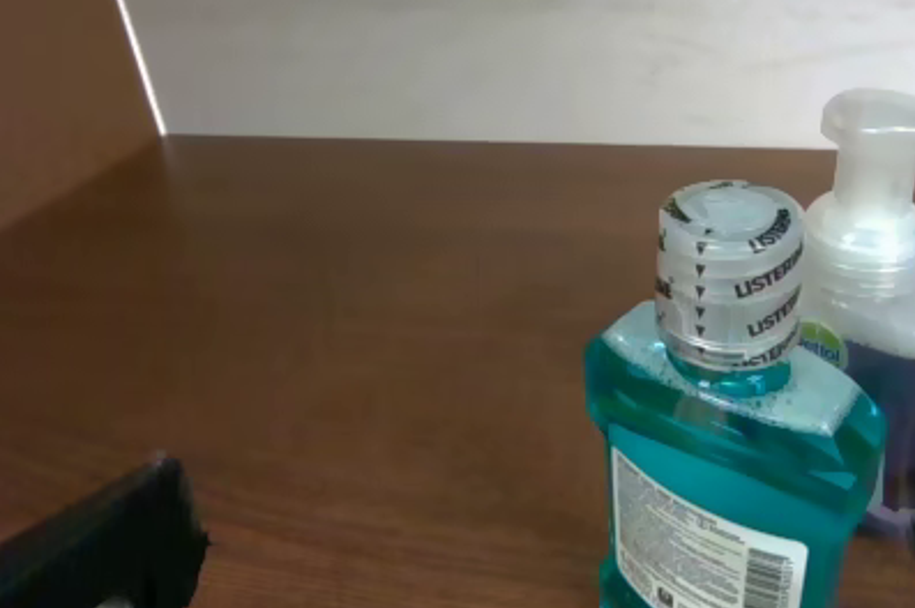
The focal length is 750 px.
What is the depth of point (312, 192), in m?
0.59
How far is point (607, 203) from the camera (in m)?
0.54
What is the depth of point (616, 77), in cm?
60.9
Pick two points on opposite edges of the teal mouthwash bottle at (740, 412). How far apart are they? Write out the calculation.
Physical size ~ 7.1 cm
Edge pixels: (591, 412), (879, 412)
Size in pixels = 879 - 591 = 288 px
